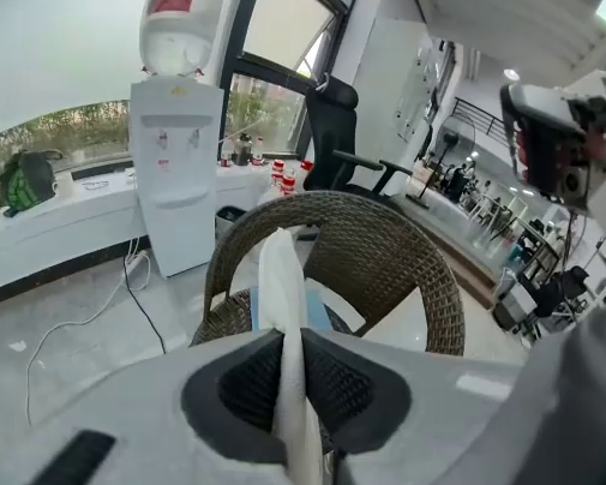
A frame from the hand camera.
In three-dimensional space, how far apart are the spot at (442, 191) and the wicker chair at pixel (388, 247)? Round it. Close to 536 centimetres.
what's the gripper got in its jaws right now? a thin white sheet, like tissue or cloth
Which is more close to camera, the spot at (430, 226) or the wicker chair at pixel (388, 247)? the wicker chair at pixel (388, 247)
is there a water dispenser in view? yes, by the window
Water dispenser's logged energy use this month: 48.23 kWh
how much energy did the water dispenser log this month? 48.23 kWh
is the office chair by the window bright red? no, it's black
